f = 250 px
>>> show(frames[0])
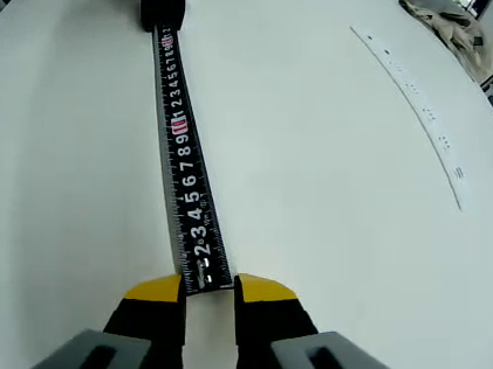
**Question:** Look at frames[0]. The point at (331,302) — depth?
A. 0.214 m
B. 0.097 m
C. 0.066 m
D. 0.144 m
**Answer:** D

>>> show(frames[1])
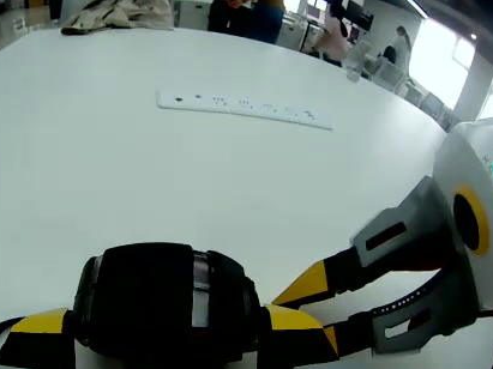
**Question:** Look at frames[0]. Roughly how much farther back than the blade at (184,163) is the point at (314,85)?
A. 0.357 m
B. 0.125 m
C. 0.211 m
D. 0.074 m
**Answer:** D

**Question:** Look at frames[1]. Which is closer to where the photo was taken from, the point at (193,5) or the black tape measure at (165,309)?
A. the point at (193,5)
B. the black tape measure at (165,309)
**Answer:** B

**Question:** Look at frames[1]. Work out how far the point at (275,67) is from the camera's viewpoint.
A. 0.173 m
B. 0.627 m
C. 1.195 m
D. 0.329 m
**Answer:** B

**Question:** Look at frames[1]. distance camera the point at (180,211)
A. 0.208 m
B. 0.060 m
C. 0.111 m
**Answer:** A

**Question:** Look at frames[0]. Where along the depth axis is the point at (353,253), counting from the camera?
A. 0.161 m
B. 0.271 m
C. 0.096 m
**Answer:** A

